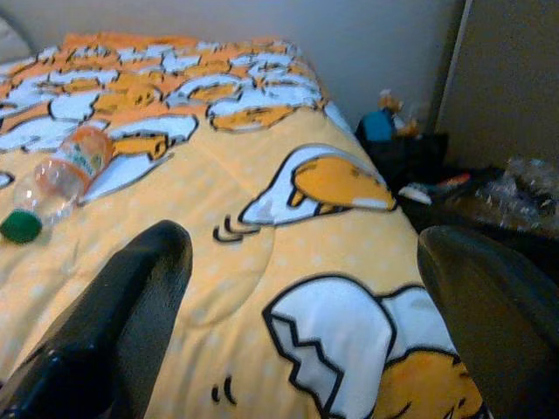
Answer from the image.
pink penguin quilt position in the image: Not in view
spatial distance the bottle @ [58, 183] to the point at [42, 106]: 40.6 centimetres
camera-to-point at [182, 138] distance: 51.5 centimetres
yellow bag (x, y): No yellow bag in this image
